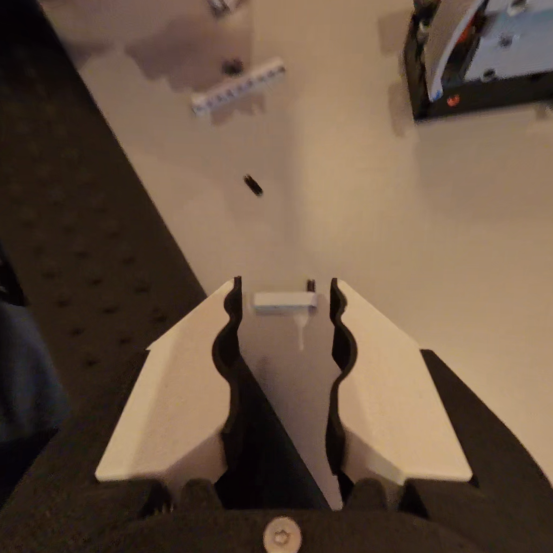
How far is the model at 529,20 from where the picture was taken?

around 15.6 cm

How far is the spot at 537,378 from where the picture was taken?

around 16.4 cm

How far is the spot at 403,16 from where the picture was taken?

around 24.9 cm

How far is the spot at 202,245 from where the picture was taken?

around 22.1 cm

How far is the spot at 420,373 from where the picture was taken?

around 8.1 cm

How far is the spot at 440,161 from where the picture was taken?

around 21.1 cm

